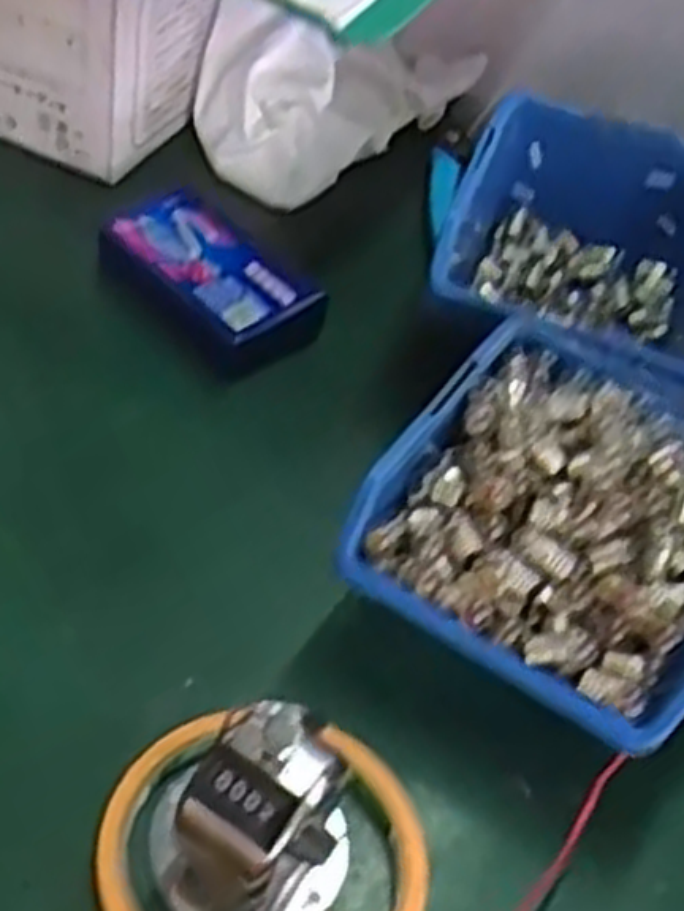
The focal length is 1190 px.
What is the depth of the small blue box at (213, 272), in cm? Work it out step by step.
Edge pixels: (118, 214), (296, 350)
Physical size ≈ 9.2 cm
Apparent size = √((296 − 118)² + (350 − 214)²) = 224 px
Depth = focal length × physical size / apparent size = 1190 × 9.2 / 224 = 48.9 cm
